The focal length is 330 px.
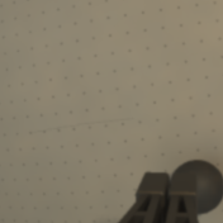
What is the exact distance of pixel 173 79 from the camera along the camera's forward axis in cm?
19.0

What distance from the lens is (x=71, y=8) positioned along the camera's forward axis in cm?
19.9

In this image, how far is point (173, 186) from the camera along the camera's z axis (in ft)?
0.327

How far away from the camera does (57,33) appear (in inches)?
8.03
